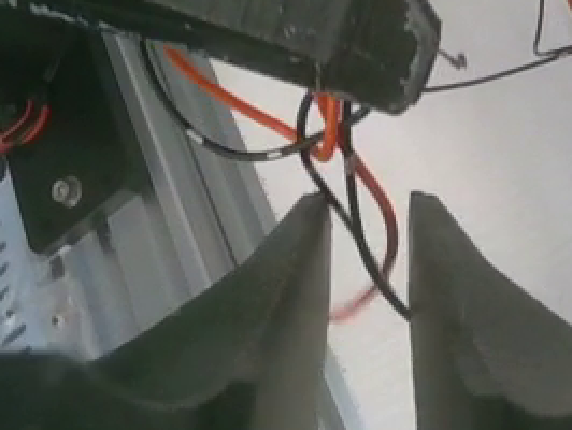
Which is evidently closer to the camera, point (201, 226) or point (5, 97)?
point (201, 226)

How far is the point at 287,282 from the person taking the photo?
0.10 meters

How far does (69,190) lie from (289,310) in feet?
0.99

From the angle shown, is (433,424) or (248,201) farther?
(248,201)

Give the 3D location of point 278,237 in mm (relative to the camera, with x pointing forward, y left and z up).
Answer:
(125, 1, -3)

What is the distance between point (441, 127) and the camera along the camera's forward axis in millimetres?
298

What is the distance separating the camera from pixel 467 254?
0.375 feet

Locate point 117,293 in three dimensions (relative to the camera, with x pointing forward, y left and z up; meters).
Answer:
(0.373, 0.071, -0.033)

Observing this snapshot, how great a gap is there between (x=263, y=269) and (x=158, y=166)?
26.6cm

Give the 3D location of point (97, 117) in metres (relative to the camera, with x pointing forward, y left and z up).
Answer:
(0.384, 0.084, 0.045)

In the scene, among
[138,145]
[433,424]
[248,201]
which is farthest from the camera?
[138,145]

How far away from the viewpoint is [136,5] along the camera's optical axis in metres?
0.11

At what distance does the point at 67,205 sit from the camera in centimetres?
38.6

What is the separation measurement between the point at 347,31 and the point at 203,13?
0.02m

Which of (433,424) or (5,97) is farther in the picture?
(5,97)

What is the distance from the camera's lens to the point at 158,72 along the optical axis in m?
0.38

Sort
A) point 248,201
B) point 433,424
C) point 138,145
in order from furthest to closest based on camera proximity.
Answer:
point 138,145
point 248,201
point 433,424

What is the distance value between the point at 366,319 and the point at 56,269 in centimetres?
15.9

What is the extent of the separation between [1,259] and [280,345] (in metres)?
0.36

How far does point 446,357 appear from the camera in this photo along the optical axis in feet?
0.27

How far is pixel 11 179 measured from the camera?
0.41 metres

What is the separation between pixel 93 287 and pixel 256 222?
0.290 ft

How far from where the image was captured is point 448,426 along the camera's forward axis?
0.07 meters
